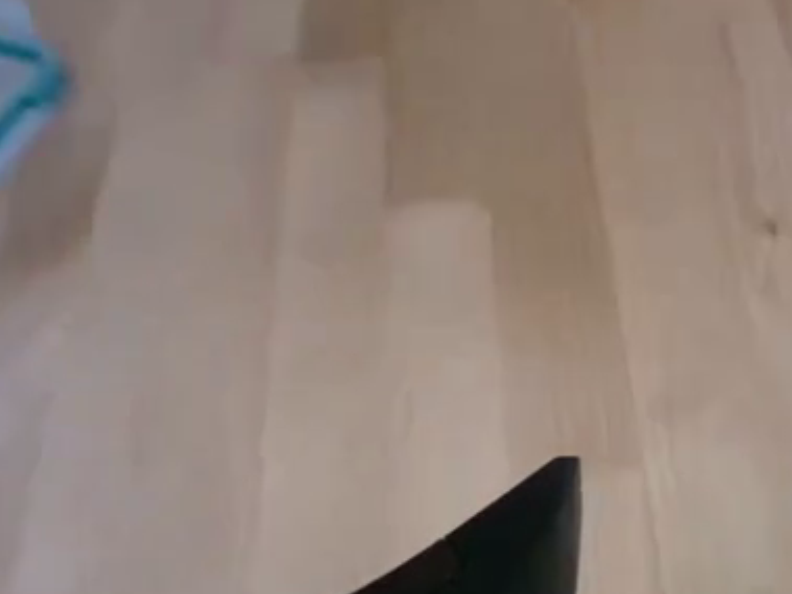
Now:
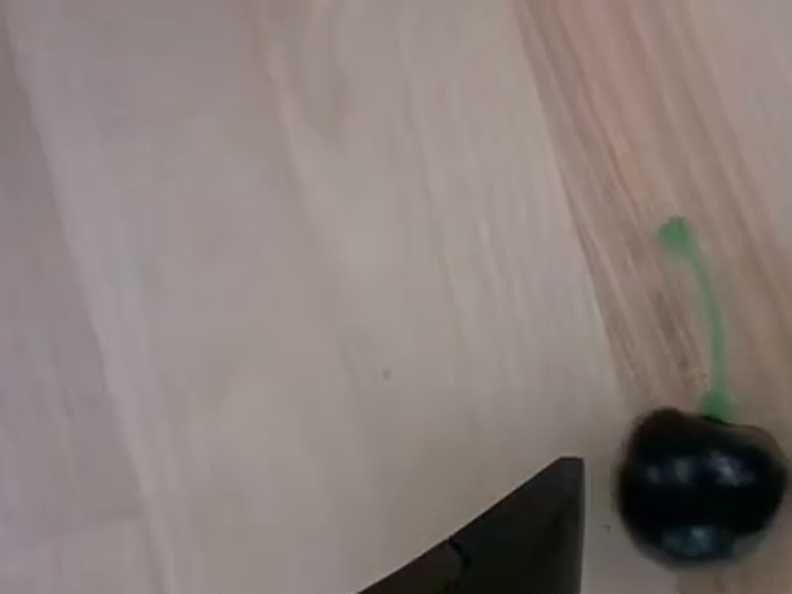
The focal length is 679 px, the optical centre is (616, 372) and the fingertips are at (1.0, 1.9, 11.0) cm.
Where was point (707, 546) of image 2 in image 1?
out of view
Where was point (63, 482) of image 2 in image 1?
[597, 447]
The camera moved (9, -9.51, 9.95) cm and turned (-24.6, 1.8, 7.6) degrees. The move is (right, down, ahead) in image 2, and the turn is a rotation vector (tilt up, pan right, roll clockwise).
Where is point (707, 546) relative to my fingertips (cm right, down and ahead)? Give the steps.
Match in image 1: out of view, so can't triangulate
Estimated depth ≈ 10.2 cm
Right of the camera = (x - centre x) * depth / focal length = (707 - 616) * 10.2 / 679 = 1.4 cm
Down from the camera = (y - centre y) * depth / focal length = (546 - 372) * 10.2 / 679 = 2.6 cm
Offset = (right, down, depth) - fingertips = (1.4, 2.6, 10.2) - (1.0, 1.9, 11.0) = (0.4, 0.7, -0.8) cm
Would the fingertips close on that exact spot? yes
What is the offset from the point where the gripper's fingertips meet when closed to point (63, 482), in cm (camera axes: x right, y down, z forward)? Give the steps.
Match in image 1: (597, 447)
Lens distortion: small
Corrected for the turn = (597, 447) rotated by (24.6, -1.8, -7.6) degrees = (564, 152)
Disparity in x = 564 - 63 = 501 px
Pixels from centre = 564 - 616 = -52 px
Depth = (focal length * move right - pixels from centre * move ahead) / disparity = (679 * 9 - (-52) * 9.95) / 501 = (6111 - (-517.4)) / 501 = 6628.4 / 501 = 13.2 cm
Right of the camera ≈ -10.9 cm
Down from the camera ≈ 2.2 cm
Offset = (right, down, depth) - fingertips = (-10.9, 2.2, 13.2) - (1.0, 1.9, 11.0) = (-11.9, 0.3, 2.2) cm
Would the fingertips close on that exact spot? no
